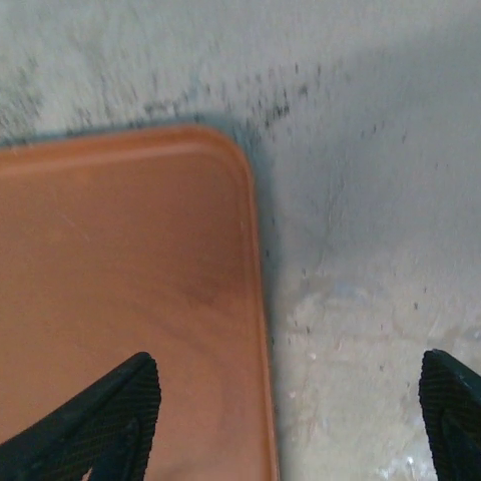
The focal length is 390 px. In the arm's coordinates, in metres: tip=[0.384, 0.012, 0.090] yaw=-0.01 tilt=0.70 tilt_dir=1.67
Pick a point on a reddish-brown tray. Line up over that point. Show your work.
Reddish-brown tray: pixel (110, 248)
Spot straight below the gripper: (308, 349)
Gap right in the image ~ -0.097 m
Gap up in the image ~ 0.048 m
Image right, in the arm's axes = (cos(yaw), sin(yaw)) = (cos(-0.01), sin(-0.01)) = (1.000, -0.010)
Image up, in the arm's axes = (-sin(yaw), cos(yaw)) = (0.010, 1.000)
Move = gap right * image right + gap up * image up = -0.097 * (1.000, -0.010) + 0.048 * (0.010, 1.000) = (-0.097, 0.049) m
Goal = tip + move = (0.384, 0.012) + (-0.097, 0.049) = (0.287, 0.061) m
Length of the move = sqrt((-0.097)**2 + 0.049**2) = 0.109 m
Already lined up (within 0.02 m)? 0.109 >= 0.02, so no
